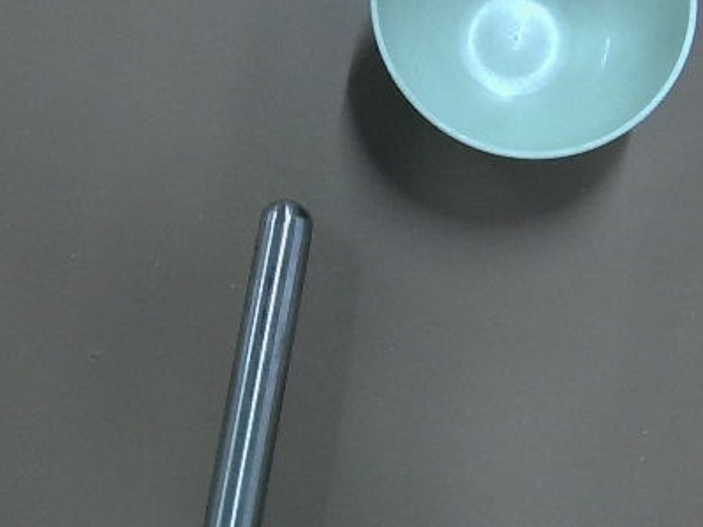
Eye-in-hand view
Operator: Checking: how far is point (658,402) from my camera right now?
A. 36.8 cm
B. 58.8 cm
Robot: A
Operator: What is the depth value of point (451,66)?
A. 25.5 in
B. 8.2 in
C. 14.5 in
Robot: C
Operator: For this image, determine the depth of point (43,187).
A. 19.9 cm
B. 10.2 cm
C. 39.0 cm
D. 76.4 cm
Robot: C
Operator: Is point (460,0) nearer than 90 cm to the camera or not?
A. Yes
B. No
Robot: A
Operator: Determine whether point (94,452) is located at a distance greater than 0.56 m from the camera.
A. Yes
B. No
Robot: B
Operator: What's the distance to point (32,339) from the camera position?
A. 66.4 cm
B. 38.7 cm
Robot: B
